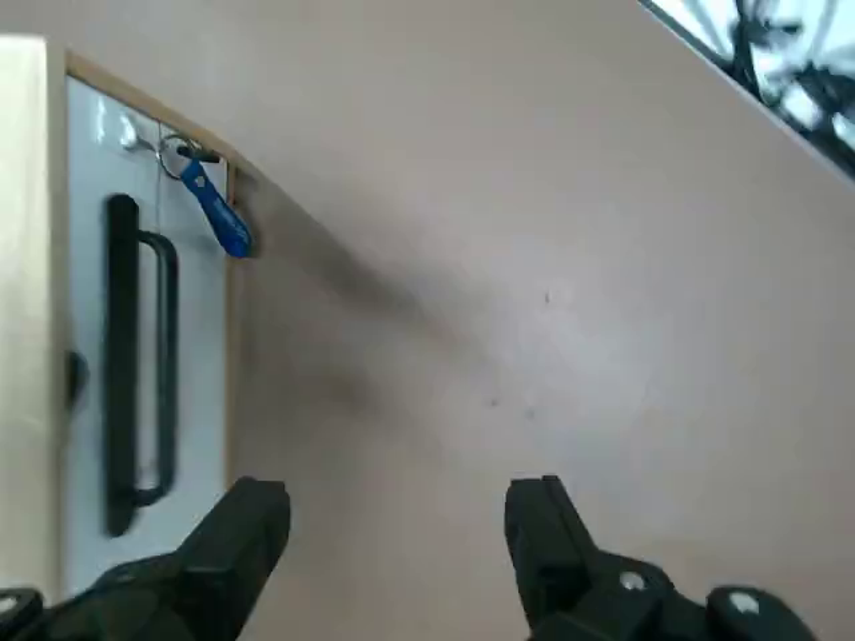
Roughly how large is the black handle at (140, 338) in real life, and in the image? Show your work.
Actual size ≈ 16.9 cm
Edges: (139, 507), (142, 231)
Size in pixels = √((142 − 139)² + (507 − 231)²) = 276 px
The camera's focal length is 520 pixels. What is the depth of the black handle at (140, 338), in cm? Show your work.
Depth = focal length × actual size ÷ size in pixels = 520 × 16.9 ÷ 276 = 31.8 cm
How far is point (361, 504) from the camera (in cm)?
47.0
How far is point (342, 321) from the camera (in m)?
0.460
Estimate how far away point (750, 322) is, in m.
0.436
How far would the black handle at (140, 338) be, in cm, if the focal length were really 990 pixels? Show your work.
Depth = focal length × actual size ÷ size in pixels = 990 × 16.9 ÷ 276 = 60.6 cm
